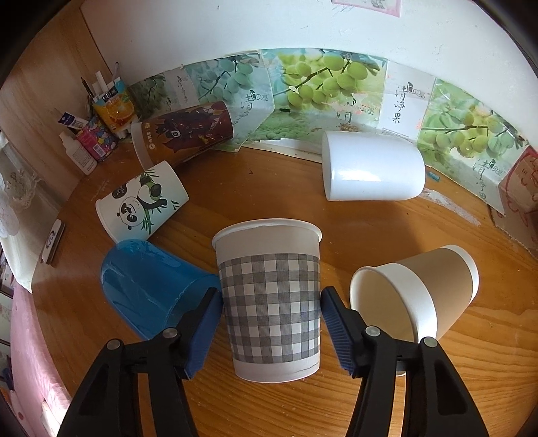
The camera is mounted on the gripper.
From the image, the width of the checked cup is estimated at 0.053 m.
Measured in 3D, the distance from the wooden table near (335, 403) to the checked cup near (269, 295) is 0.108 m.
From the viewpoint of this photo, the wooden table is 0.112 m away.
